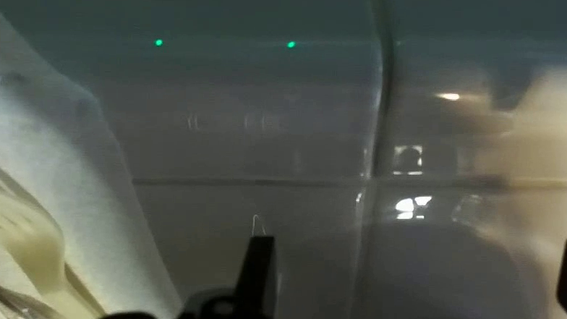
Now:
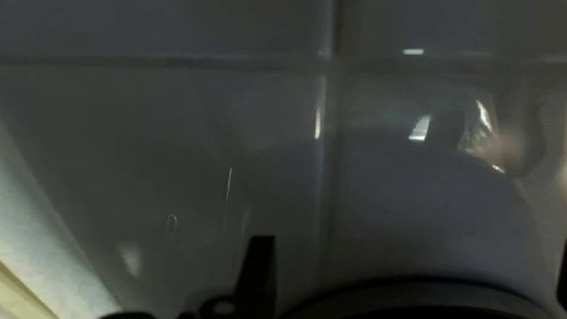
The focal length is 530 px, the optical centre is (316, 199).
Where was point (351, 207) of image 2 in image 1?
[379, 276]
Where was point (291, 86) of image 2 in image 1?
[341, 196]
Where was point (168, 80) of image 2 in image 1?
[256, 194]
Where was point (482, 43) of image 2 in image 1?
[473, 170]
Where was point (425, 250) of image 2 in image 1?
[434, 307]
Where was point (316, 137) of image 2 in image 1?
[356, 229]
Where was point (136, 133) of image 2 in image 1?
[228, 227]
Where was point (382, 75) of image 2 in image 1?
[405, 189]
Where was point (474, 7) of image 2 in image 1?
[467, 149]
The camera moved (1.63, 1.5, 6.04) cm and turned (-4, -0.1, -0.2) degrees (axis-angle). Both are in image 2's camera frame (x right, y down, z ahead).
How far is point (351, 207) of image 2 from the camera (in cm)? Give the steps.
Match in image 1: (379, 276)
Lens distortion: small
Corrected for the turn = (379, 276) rotated by (4, 0.1, 0.2) degrees = (379, 239)
Disparity in y = 239 - 207 = 32 px
Pixels from centre = 239 - 199 = 40 px
Depth = (focal length × move down - pixels from centre × move ahead) / disparity = (530 × 1.5 - 40 × 6.04) / 32 = (795 - 241.6) / 32 = 553.4 / 32 = 17.3 cm
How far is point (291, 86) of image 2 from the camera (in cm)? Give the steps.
Match in image 1: (341, 196)
Lens distortion: small
Corrected for the turn = (341, 196) rotated by (4, 0.1, 0.2) degrees = (342, 159)
Disparity in y = 159 - 86 = 73 px
Pixels from centre = 159 - 199 = -40 px
Depth = (focal length × move down - pixels from centre × move ahead) / disparity = (530 × 1.5 - (-40) × 6.04) / 73 = (795 - (-241.6)) / 73 = 1036.6 / 73 = 14.2 cm
